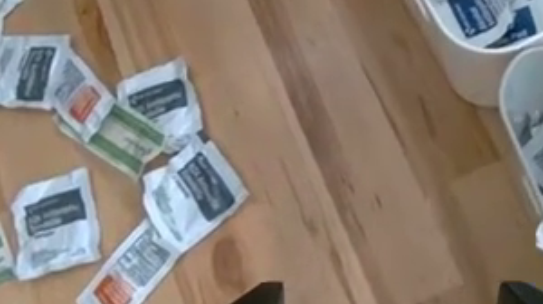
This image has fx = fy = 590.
[request] To tow the white sachet @ (194,190) farther from the white packet @ (53,205), which way should the robot drag it, right or left?
[reply] right
[request] Is the white packet @ (53,205) the wrong answer to 'which is more to the right in this image, the white packet @ (53,205) or the white sachet @ (194,190)?'
[reply] yes
